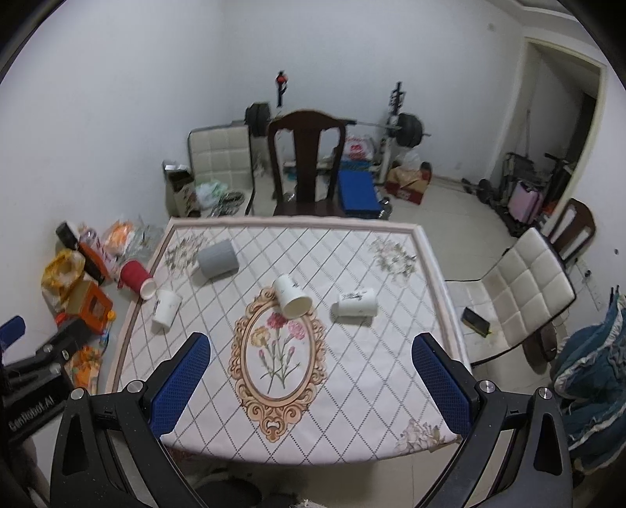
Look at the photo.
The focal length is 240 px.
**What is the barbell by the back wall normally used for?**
Lifting weights for exercise

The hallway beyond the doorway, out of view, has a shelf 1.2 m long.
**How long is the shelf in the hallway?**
The shelf in the hallway is 1.2 m long.

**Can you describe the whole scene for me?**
A table with a patterned, floral cloth stands in a room with white walls, and several cups lie on it between the dark jaws of a gripper. Chairs stand around the table, and there is a barbell on a rack by the back wall. Assorted items are piled at the left side of the table, and a doorway is on the right.

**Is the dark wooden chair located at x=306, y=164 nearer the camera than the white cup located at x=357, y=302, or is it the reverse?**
The white cup

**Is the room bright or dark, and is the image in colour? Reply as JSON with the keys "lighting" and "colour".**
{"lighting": "bright", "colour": true}

